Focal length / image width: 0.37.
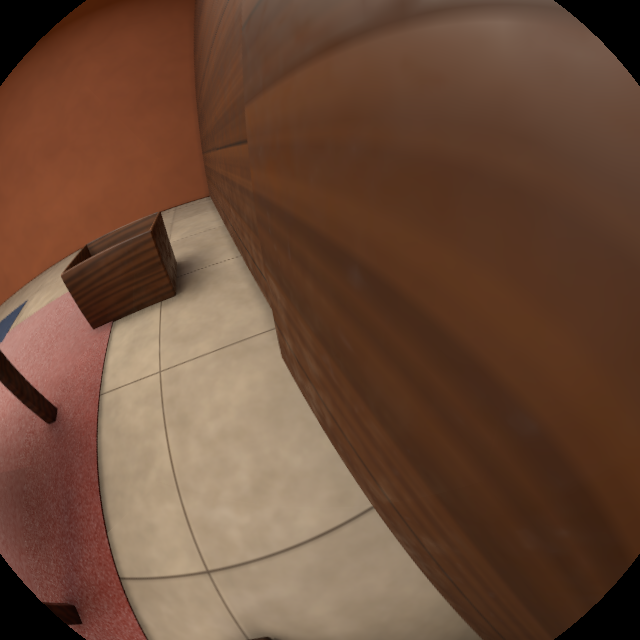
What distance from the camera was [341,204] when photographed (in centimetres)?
13.2

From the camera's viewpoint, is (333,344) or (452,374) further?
(333,344)

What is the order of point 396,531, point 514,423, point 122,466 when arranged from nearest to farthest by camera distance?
point 514,423
point 396,531
point 122,466

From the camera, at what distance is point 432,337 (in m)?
0.10

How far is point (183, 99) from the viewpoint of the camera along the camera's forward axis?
1.37 meters

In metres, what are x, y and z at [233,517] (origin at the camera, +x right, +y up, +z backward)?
(-0.170, -0.387, -0.333)

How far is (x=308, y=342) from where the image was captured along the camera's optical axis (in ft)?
0.99

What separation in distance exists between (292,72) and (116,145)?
9.299 feet

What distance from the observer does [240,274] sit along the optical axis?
0.95 meters

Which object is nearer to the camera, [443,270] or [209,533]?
[443,270]

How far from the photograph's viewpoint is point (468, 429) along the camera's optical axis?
0.10 m

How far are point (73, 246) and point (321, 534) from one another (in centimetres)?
333.2

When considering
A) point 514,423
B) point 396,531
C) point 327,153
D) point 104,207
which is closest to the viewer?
point 514,423

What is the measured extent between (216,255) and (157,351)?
625 mm

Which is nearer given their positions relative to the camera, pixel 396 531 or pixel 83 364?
pixel 396 531

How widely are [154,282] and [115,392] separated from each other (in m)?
0.45

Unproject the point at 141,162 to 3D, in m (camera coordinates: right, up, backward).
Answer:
(-1.837, 1.621, -1.585)

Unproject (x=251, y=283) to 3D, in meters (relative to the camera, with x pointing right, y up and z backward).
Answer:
(-0.268, 0.143, -0.900)

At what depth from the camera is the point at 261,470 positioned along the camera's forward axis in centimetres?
41.5

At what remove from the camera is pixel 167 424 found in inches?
18.60

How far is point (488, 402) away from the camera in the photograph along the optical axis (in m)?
0.08

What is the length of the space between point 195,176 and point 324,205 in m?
2.73

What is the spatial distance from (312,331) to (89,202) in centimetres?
300.8
